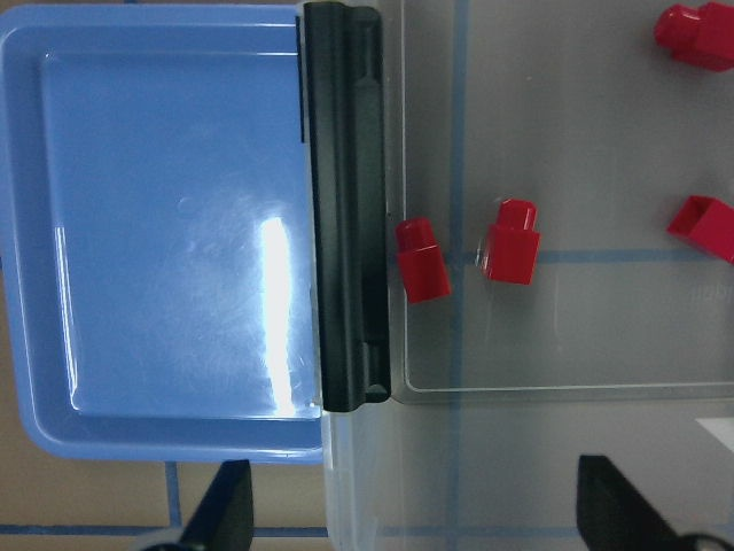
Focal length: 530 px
Compute the distance between the fingertips and the red block located at (421, 264). Measure in centimeters. -> 23 cm.
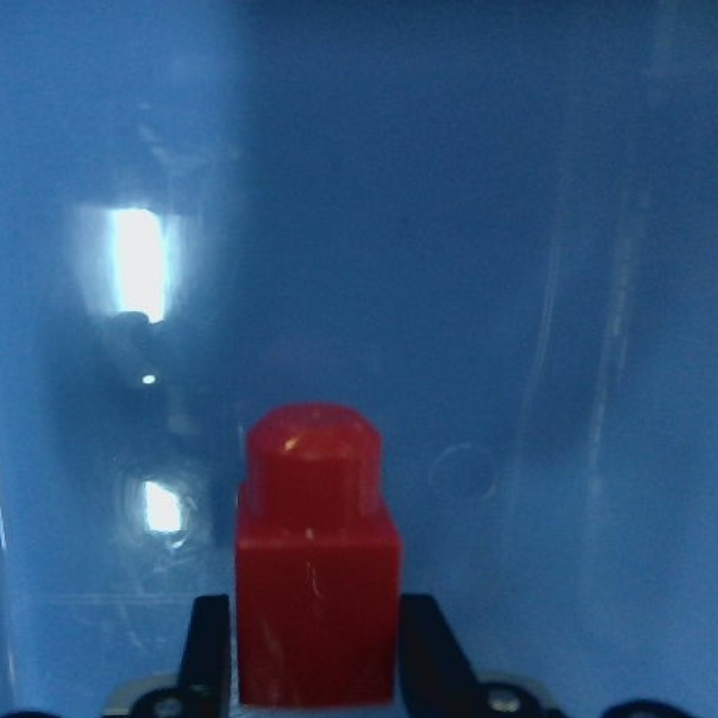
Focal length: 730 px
Compute the distance between the fingertips and the red block. Measure in centimeters. -> 3 cm.
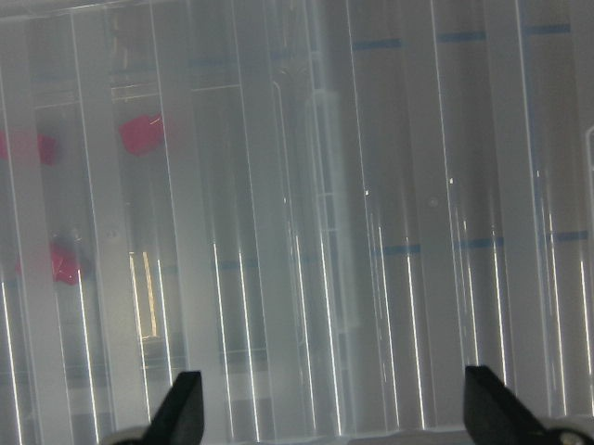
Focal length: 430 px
Compute the distance between the fingertips and the red block located at (143, 133). Measure in centimeters. -> 43 cm.
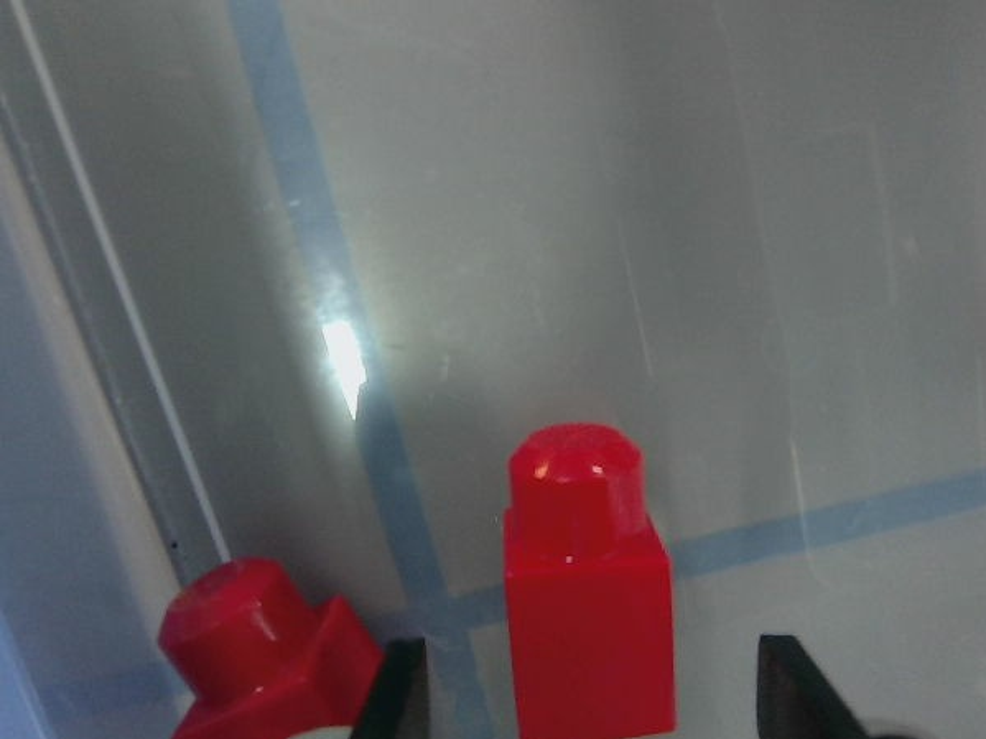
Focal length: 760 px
Compute the distance between the fingertips and the red block located at (586, 560). Measure in centimeters. -> 3 cm.
